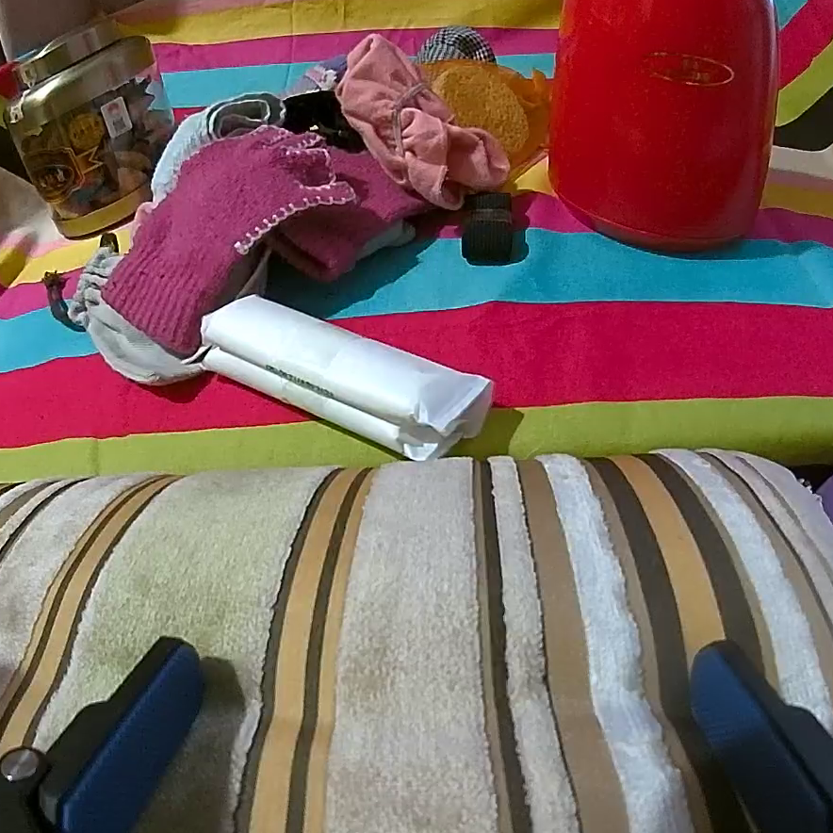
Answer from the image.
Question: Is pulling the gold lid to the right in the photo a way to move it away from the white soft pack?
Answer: no

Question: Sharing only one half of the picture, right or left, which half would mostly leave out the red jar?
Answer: left

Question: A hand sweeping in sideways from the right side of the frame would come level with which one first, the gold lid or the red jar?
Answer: the red jar

